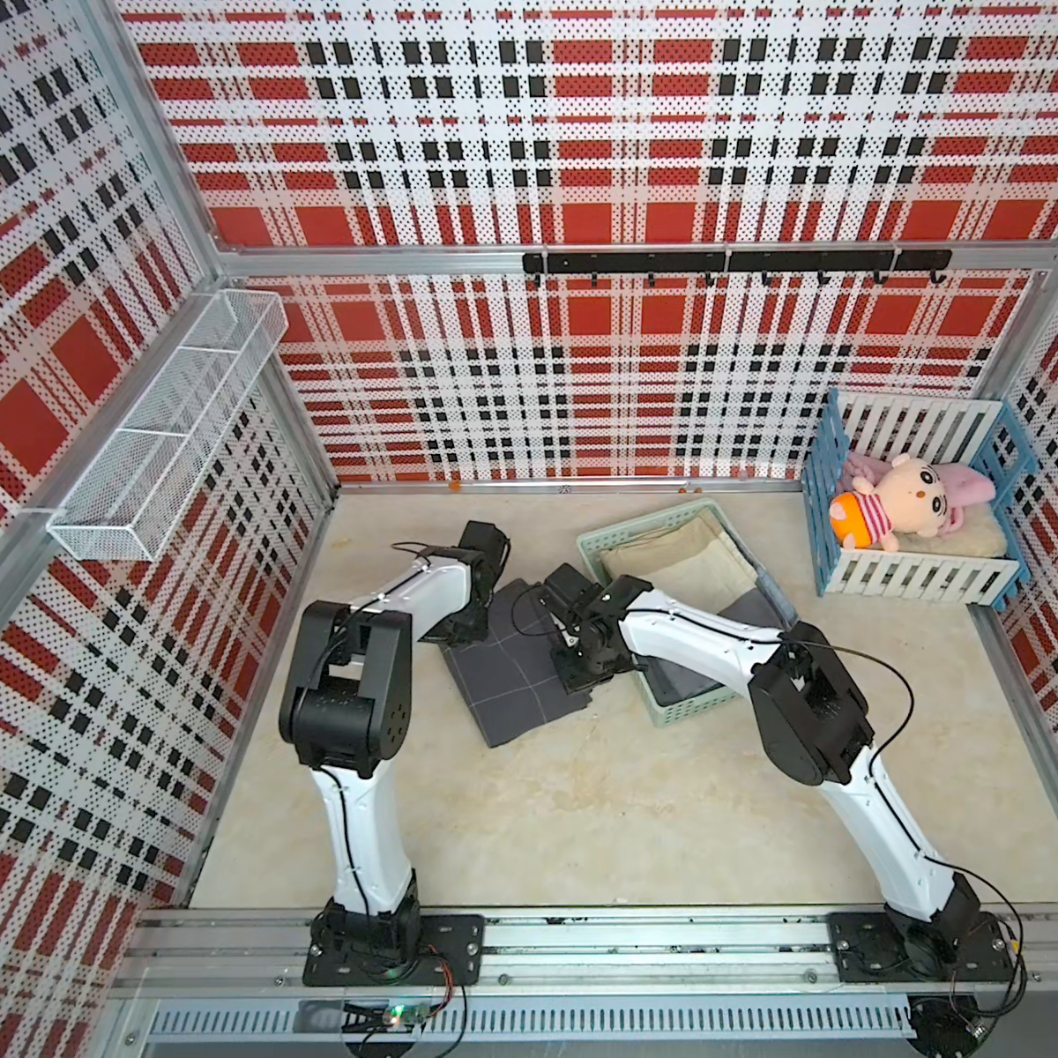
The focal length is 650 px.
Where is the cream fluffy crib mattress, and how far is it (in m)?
(979, 532), 1.049 m
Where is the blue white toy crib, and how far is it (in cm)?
(988, 432), 111.4 cm
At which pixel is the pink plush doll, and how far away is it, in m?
(887, 499), 0.986 m
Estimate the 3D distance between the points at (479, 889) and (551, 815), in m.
0.123
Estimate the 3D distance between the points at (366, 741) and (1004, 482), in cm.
102.8
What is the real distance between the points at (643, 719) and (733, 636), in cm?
35.6
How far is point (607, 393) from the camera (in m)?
1.142
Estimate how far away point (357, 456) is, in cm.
124.4
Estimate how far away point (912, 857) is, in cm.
62.9
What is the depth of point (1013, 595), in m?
1.021
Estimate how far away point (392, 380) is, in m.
1.103
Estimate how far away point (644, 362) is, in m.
1.093
